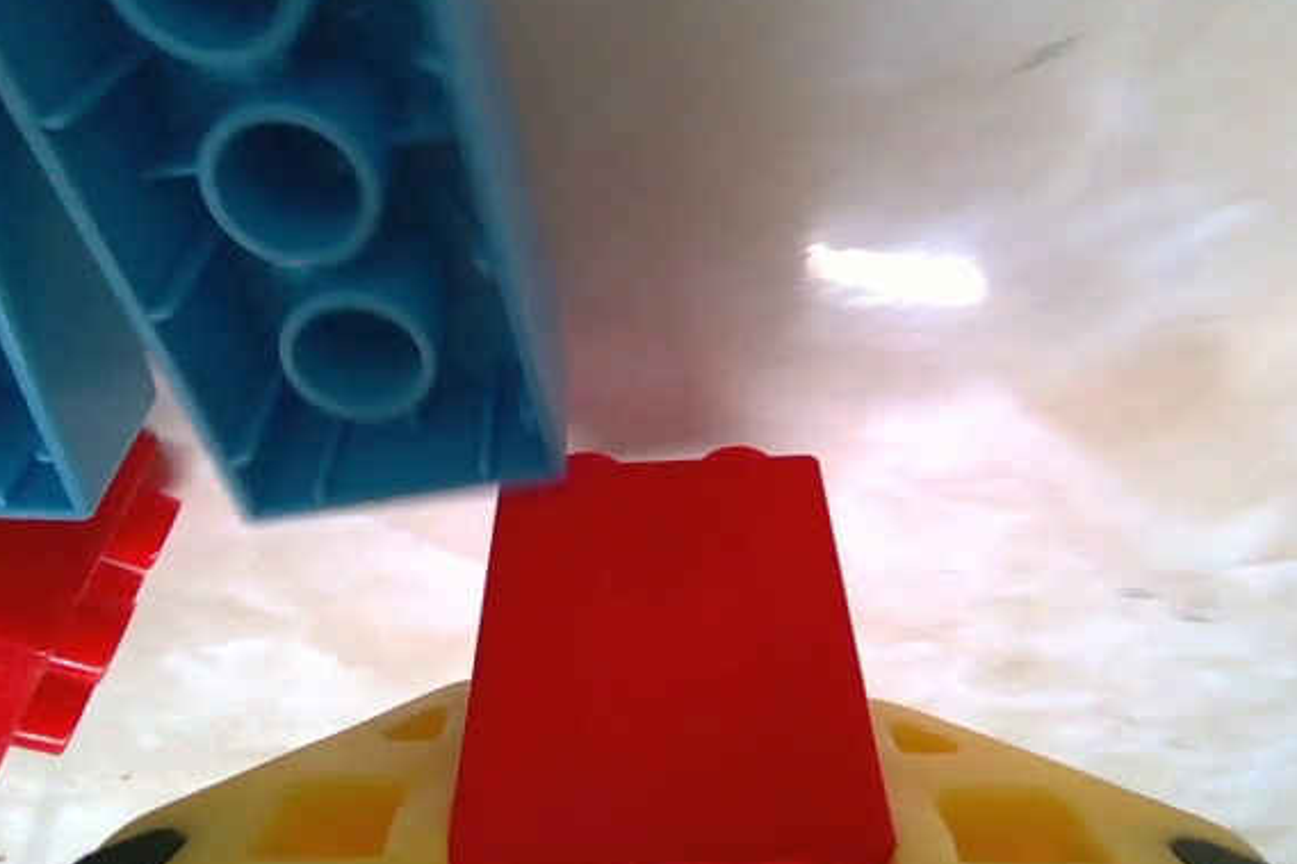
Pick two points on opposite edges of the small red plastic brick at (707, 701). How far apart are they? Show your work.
Physical size ≈ 3.1 cm
Edges: (470, 701), (865, 701)
Apparent size = 865 - 470 = 395 px
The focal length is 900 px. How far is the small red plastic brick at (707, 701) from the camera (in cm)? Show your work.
Distance from the camera = focal length * physical size / apparent size = 900 * 3.1 / 395 = 7.1 cm
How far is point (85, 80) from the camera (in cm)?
6.7
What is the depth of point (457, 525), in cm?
12.4
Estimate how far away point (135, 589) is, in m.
0.102
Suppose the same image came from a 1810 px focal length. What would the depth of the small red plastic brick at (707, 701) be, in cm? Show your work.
Distance from the camera = focal length * physical size / apparent size = 1810 * 3.1 / 395 = 14.2 cm
